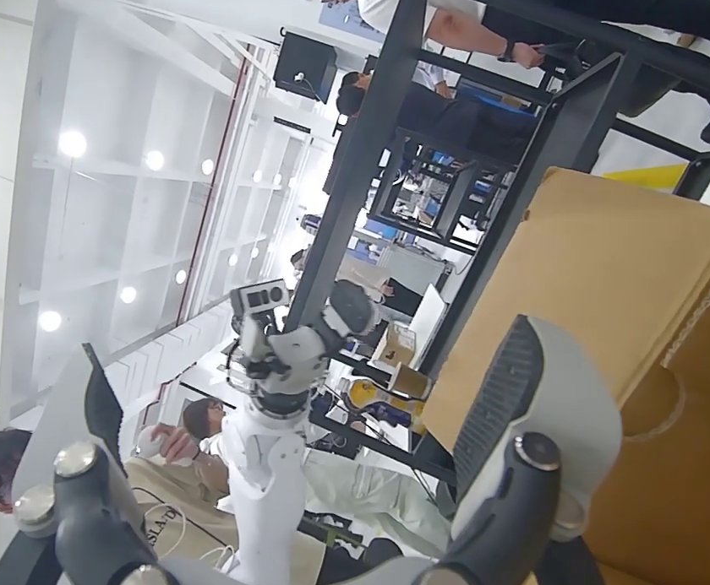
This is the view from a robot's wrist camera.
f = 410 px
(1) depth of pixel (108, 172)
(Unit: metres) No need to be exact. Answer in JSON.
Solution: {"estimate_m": 4.11}
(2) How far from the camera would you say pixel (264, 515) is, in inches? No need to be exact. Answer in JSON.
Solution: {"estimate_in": 19}
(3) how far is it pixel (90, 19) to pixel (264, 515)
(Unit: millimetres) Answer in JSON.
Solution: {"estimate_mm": 4602}
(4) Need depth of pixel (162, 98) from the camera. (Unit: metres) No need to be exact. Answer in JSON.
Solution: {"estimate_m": 4.43}
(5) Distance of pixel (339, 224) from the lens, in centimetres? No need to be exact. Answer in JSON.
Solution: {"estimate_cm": 75}
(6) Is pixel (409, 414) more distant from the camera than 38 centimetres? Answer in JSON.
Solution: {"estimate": true}
